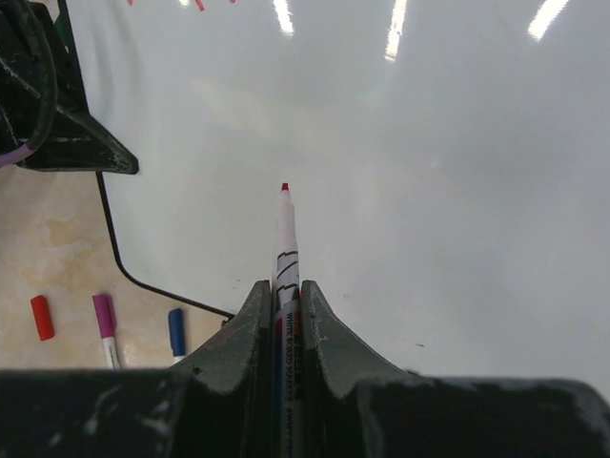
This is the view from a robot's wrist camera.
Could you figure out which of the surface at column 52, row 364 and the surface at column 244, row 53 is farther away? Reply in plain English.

In this photo, of the surface at column 52, row 364 and the surface at column 244, row 53, the more distant one is the surface at column 52, row 364.

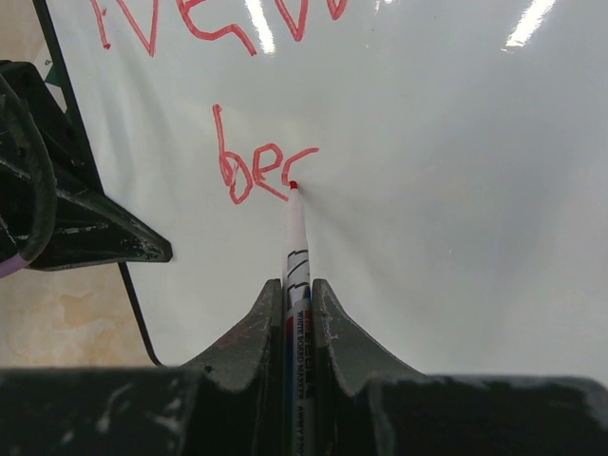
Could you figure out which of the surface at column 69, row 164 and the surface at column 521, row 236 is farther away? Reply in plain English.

In this photo, of the surface at column 69, row 164 and the surface at column 521, row 236, the more distant one is the surface at column 69, row 164.

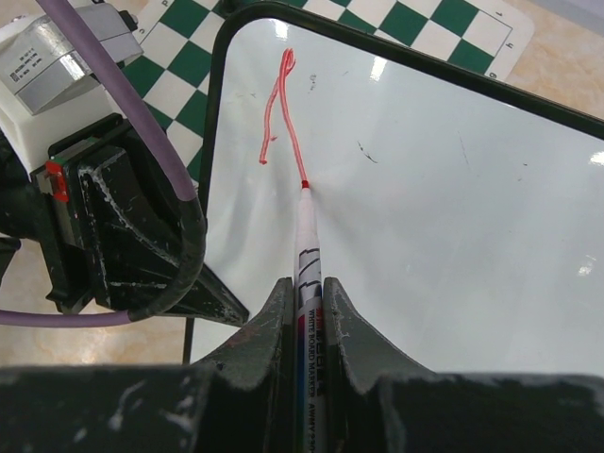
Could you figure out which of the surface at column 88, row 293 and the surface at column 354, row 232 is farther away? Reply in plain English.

In this photo, of the surface at column 88, row 293 and the surface at column 354, row 232, the more distant one is the surface at column 88, row 293.

